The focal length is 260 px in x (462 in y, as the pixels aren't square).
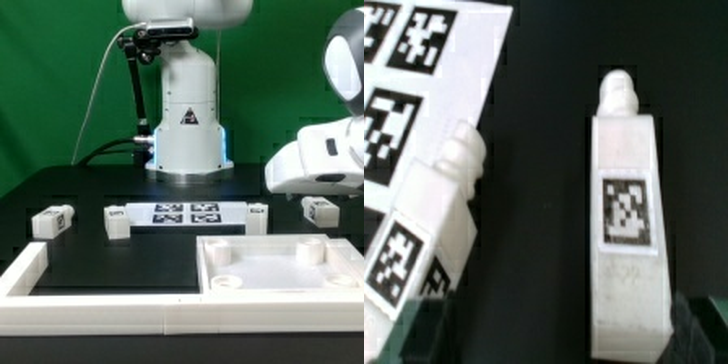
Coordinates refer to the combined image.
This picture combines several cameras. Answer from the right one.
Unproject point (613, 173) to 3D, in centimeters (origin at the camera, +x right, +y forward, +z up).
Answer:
(3.2, 12.6, 0.2)

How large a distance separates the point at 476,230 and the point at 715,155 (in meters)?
0.150

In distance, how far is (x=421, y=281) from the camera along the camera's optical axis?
0.119 m

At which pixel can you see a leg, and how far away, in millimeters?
(624, 195), 121 millimeters

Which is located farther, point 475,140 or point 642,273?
point 475,140

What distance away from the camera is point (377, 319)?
11.4cm

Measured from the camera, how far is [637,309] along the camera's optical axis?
10.3 cm

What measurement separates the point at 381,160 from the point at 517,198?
0.104m

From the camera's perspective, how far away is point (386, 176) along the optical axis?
0.589 ft

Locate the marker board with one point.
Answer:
(429, 65)

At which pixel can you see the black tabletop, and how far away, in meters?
[543, 195], 0.162 meters

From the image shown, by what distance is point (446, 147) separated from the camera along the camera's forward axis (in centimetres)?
14.9

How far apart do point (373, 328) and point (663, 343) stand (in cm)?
12.4

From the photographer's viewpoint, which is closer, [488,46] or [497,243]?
[497,243]

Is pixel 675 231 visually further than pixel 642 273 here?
Yes

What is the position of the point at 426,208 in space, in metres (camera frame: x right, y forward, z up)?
(-0.062, 0.130, -0.008)

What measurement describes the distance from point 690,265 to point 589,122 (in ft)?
0.257

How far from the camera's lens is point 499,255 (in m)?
0.152

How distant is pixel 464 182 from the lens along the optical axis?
145 mm

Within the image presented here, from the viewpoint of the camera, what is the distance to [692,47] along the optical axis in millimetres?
191
